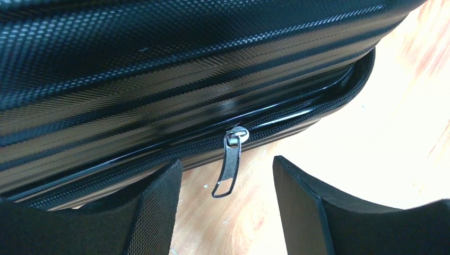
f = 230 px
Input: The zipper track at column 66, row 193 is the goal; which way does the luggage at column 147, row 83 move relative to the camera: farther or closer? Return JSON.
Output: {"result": "farther"}
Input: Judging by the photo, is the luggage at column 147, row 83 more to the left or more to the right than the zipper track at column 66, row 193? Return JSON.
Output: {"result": "right"}
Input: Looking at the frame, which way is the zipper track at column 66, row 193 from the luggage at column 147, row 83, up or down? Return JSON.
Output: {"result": "down"}
